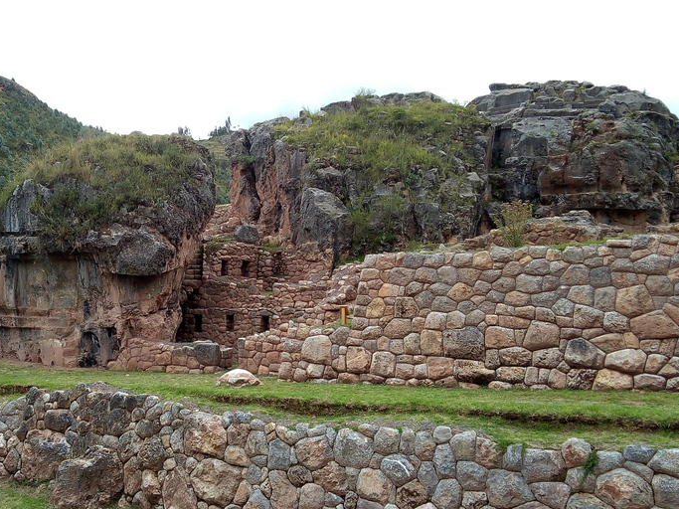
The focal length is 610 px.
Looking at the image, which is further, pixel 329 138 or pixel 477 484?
pixel 329 138

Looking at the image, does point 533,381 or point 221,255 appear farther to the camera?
point 221,255

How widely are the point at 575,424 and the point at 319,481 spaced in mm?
2796

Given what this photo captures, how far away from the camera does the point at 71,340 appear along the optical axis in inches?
534

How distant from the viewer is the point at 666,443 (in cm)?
554

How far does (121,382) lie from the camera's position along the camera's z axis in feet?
33.1

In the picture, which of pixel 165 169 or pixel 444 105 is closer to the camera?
pixel 165 169

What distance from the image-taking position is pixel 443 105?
25.6 m

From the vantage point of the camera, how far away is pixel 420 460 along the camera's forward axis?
6372 mm

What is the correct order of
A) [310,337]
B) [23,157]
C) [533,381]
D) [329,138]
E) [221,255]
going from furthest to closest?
[23,157]
[329,138]
[221,255]
[310,337]
[533,381]

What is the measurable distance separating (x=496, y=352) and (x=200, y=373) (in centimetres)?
635

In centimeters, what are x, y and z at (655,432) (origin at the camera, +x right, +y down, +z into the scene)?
(303, 171, 587)

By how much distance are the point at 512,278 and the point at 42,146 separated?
1801 inches

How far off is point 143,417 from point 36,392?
7.39ft

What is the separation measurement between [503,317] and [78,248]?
9386 mm

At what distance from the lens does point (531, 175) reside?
22.4 meters

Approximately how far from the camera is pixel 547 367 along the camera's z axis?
823 centimetres

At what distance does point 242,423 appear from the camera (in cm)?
745

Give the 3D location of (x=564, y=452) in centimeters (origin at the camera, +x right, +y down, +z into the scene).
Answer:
(210, 185, 573)

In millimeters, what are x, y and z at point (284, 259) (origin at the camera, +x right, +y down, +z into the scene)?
(-1819, 181, 20334)

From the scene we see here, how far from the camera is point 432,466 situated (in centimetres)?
628

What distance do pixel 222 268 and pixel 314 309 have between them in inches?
290

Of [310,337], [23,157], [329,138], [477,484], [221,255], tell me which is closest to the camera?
[477,484]
